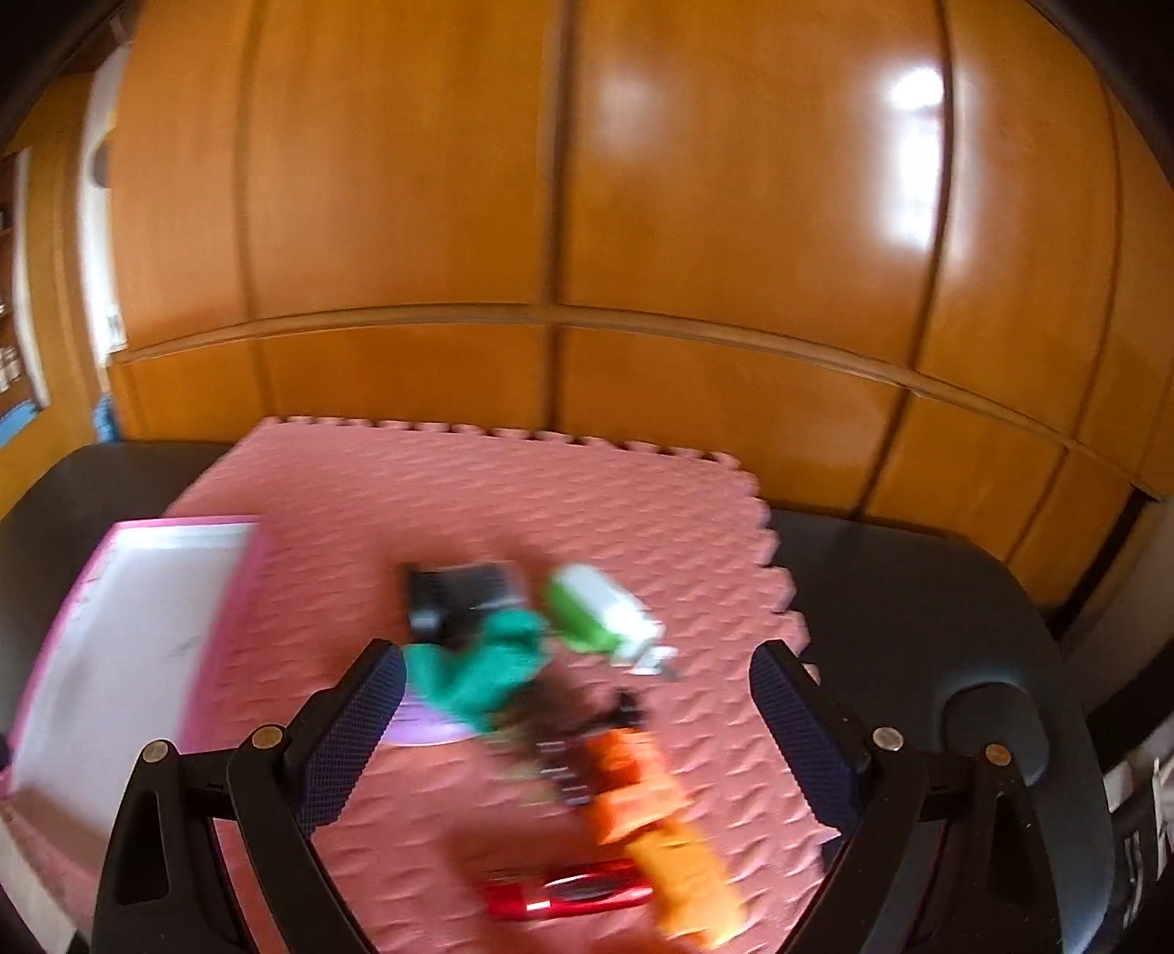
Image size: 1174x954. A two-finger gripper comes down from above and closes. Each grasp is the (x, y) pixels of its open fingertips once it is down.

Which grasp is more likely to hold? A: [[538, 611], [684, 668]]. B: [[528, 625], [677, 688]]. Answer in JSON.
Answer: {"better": "A", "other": "slips"}

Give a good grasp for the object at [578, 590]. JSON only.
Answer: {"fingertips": [[535, 609], [680, 654]]}

